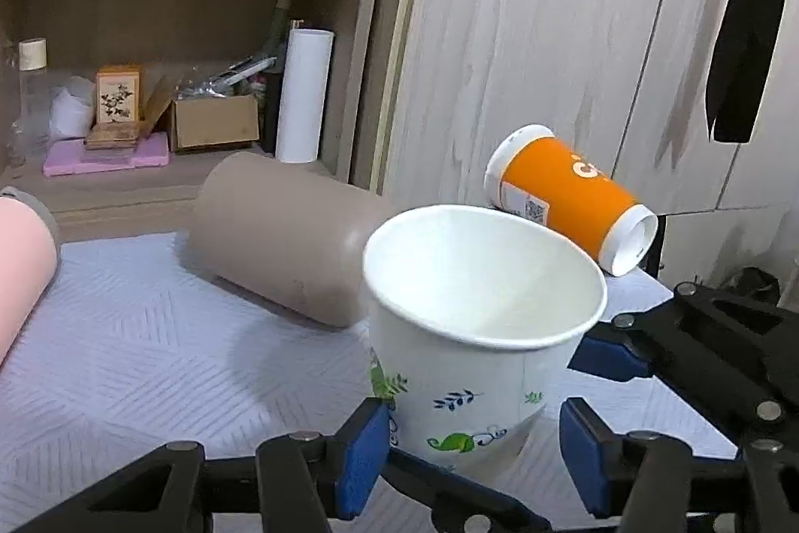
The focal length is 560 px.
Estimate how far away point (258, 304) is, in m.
0.301
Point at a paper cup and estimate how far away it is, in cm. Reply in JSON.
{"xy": [482, 304], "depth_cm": 17.6}
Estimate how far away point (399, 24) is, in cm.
56.3
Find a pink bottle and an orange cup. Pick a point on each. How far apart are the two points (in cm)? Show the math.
Pink bottle: at (1, 291), depth ≈ 19.7 cm
Orange cup: at (536, 179), depth ≈ 44.1 cm
Offset across the image ≈ 28.8 cm
Depth offset = 44.1 - 19.7 = 24.4 cm
Distance = √(offset across the image² + depth offset²) = √(28.8² + 24.4²) = 37.7 cm
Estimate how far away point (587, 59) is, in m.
0.694
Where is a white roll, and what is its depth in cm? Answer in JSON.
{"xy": [306, 67], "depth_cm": 63.9}
